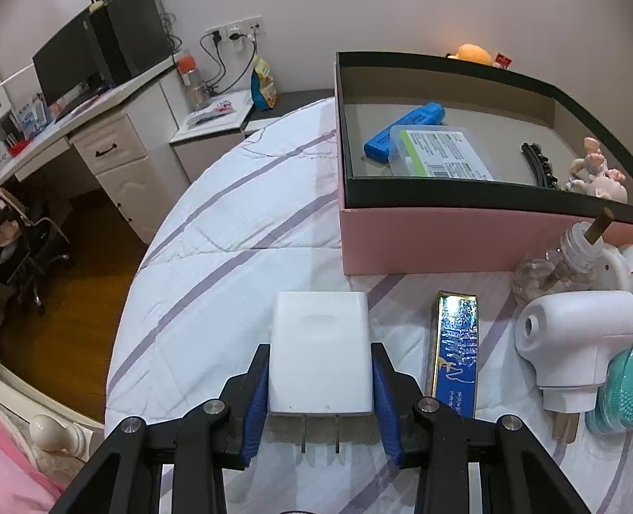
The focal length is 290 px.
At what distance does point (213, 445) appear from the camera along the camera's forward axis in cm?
5.8

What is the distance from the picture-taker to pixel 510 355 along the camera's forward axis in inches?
4.21

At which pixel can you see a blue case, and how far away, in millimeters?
(419, 118), 207 millimeters

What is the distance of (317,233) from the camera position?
0.16 m

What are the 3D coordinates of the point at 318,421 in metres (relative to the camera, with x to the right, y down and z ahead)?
(0.001, 0.065, 0.101)

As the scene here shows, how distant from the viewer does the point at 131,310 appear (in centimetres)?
14.6

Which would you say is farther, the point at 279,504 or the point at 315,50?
the point at 315,50

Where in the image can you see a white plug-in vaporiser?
[574, 339]

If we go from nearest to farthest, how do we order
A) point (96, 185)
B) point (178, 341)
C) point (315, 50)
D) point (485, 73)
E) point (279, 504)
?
point (279, 504), point (178, 341), point (485, 73), point (315, 50), point (96, 185)

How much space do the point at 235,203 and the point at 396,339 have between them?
0.13 meters

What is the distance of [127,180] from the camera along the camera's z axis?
0.87 meters

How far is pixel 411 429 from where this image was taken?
0.207 ft

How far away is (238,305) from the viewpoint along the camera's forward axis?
0.14 meters

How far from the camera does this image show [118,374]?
121 millimetres

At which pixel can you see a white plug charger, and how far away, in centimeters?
(320, 352), 9.9 centimeters

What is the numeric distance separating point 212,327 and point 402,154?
137mm

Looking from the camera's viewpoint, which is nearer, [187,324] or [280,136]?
[187,324]

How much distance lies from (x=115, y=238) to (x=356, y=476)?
5.445ft

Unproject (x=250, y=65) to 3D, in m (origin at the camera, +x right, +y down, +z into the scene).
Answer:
(-0.278, -0.826, 1.005)

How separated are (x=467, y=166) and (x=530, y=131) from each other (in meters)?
0.20

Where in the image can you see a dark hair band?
[538,164]

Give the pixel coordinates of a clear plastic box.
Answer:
[441, 153]
